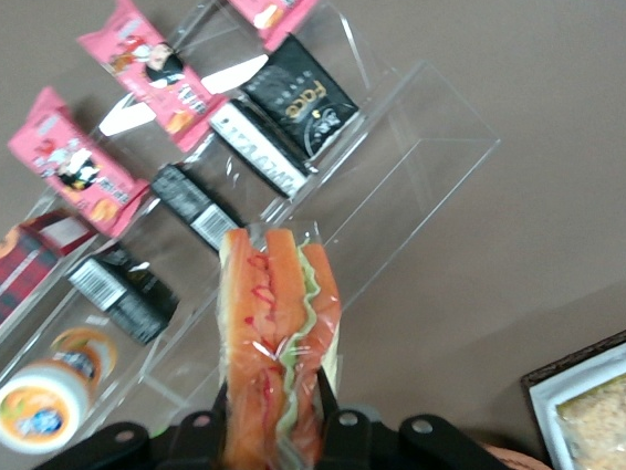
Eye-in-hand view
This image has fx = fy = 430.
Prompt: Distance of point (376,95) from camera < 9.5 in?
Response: No

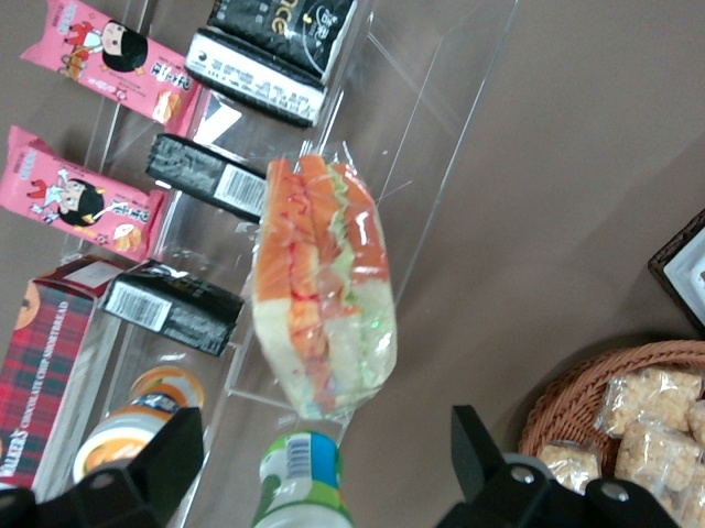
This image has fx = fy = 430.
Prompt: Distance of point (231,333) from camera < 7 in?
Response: No

